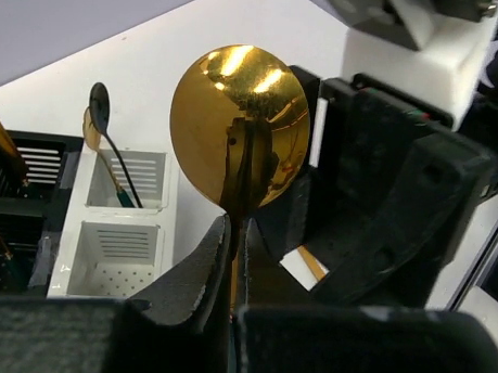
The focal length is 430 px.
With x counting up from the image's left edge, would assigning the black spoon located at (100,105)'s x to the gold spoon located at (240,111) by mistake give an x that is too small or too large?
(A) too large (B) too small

B

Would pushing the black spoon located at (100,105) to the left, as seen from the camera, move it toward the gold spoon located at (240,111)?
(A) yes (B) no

B

